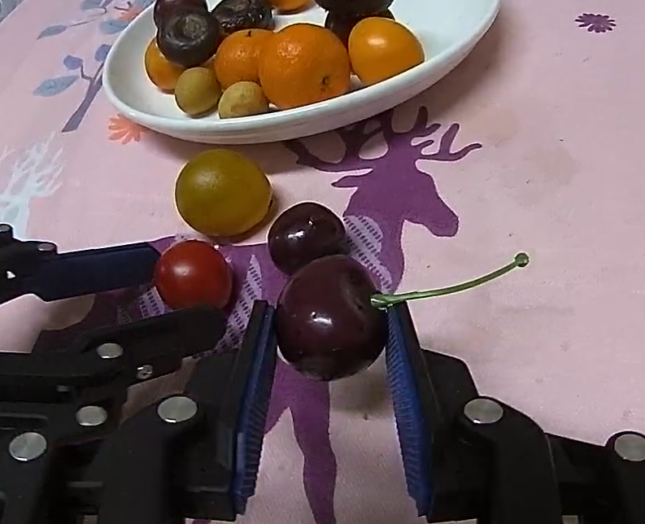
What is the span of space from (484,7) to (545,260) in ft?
0.50

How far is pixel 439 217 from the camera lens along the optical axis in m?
0.20

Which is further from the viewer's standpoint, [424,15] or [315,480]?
[424,15]

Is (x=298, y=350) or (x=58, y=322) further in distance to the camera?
(x=58, y=322)

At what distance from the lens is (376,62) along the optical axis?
0.22m

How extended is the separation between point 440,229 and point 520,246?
33 mm

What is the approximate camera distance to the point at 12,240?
0.597 ft

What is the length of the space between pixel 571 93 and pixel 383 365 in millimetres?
166

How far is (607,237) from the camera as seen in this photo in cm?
17.2

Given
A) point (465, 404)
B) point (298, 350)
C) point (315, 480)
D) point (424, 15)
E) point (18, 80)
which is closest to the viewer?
point (465, 404)

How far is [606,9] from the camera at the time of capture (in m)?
0.25

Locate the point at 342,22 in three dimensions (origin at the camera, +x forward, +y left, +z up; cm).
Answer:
(23.1, -1.0, 11.9)

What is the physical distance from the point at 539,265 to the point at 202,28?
0.688 ft

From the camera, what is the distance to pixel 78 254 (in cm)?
18.1

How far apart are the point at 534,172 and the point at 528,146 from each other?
17mm

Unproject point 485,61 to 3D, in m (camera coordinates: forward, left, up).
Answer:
(0.252, -0.091, 0.109)

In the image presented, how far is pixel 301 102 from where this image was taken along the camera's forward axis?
22.6cm

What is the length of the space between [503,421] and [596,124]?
18.5 cm

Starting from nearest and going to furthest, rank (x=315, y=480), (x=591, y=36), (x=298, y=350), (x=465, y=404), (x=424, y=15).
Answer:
(x=465, y=404)
(x=298, y=350)
(x=315, y=480)
(x=591, y=36)
(x=424, y=15)

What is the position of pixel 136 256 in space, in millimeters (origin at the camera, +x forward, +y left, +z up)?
(197, 77, 1)

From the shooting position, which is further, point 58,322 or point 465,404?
point 58,322

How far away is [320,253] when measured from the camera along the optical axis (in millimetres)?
185

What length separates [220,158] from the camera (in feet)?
0.68
